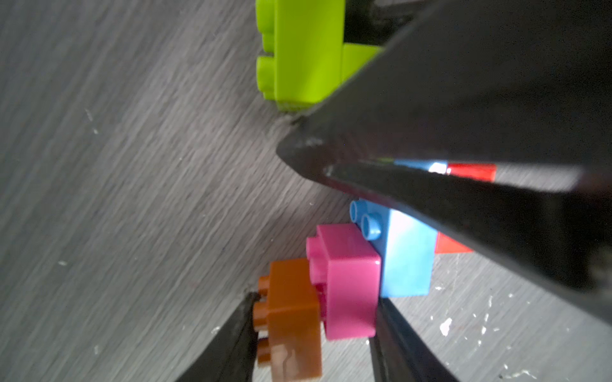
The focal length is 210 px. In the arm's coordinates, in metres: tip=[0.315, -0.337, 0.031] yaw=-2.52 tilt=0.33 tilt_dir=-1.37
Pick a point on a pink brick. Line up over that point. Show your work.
Pink brick: pixel (343, 258)
Going straight down, the gripper lands at: (310, 306)
Error right in the image ≈ 0.010 m
Error up in the image ≈ 0.029 m
Image right, in the arm's axes = (cos(yaw), sin(yaw)) = (cos(-2.52), sin(-2.52)) = (-0.813, -0.582)
Image up, in the arm's axes = (-sin(yaw), cos(yaw)) = (0.582, -0.813)
Move = error right · image right + error up · image up = 0.010 · (-0.813, -0.582) + 0.029 · (0.582, -0.813) = (0.009, -0.029) m
Target = tip + move = (0.315, -0.337) + (0.009, -0.029) = (0.324, -0.366) m
Length of the move = √(0.009² + (-0.029)²) = 0.030 m
Lined up before the move (within 0.02 m)? 0.030 ≥ 0.02, so no
